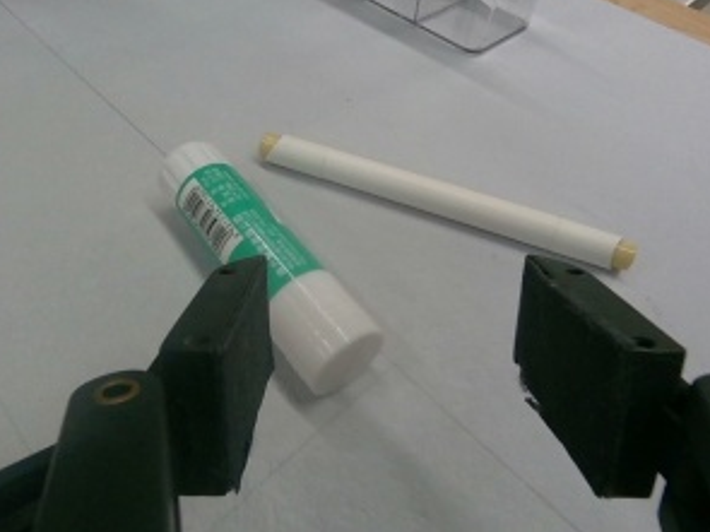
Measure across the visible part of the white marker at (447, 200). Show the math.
Physical size ≈ 14.4 cm
Opposite edges: (264, 142), (633, 259)
Apparent size = √((633 - 264)² + (259 - 142)²) = 387 px
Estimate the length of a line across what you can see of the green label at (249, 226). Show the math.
Physical size ≈ 2.1 cm
Opposite edges: (218, 256), (267, 210)
Apparent size = √((267 - 218)² + (256 - 210)²) = 67 px
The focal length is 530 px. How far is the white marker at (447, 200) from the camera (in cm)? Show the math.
Depth = focal length · physical size / apparent size = 530 · 14.4 / 387 = 19.7 cm
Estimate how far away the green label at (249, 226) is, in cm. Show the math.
Depth = focal length · physical size / apparent size = 530 · 2.1 / 67 = 16.6 cm
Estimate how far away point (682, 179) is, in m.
0.23
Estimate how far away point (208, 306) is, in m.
0.08
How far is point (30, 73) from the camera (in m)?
0.24
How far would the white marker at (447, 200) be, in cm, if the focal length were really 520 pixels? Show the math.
Depth = focal length · physical size / apparent size = 520 · 14.4 / 387 = 19.3 cm
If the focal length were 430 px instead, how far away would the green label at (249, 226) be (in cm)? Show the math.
Depth = focal length · physical size / apparent size = 430 · 2.1 / 67 = 13.5 cm
